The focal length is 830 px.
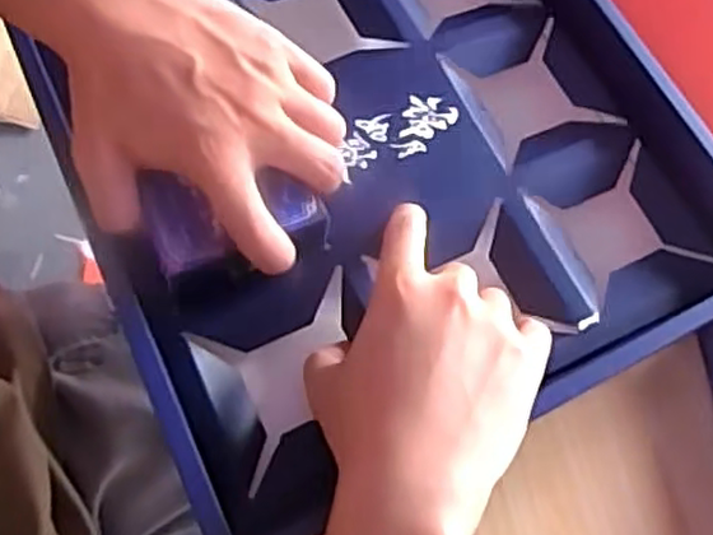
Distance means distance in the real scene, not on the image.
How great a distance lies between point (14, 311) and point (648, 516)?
1.453ft

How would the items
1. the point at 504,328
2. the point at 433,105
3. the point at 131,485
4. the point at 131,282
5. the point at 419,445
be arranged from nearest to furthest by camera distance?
the point at 419,445 → the point at 504,328 → the point at 131,282 → the point at 433,105 → the point at 131,485

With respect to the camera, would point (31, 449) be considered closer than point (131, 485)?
Yes

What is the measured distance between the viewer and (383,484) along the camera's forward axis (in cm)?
33.4

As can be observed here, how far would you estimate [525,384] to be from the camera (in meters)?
0.360

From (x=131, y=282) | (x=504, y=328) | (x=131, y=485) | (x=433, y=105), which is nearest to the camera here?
(x=504, y=328)

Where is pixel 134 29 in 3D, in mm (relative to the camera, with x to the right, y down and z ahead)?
(-101, -110, 378)

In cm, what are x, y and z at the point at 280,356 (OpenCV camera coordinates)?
(-3.9, 4.6, 44.5)

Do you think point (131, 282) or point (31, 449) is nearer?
point (131, 282)

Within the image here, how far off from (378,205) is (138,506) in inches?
12.06

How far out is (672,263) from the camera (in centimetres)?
46.2

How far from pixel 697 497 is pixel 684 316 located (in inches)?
3.88

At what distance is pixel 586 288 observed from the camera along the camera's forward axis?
444 mm

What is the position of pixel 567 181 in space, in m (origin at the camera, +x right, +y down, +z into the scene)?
(0.125, -0.051, 0.480)

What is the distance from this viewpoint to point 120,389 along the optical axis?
0.588 meters

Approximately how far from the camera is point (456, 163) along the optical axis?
18.40 inches

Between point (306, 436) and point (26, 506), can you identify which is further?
point (26, 506)

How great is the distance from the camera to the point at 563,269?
446mm

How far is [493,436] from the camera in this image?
345 millimetres

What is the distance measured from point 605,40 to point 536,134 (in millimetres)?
78

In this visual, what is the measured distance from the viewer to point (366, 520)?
0.335 meters

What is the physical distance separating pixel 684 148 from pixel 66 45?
342mm
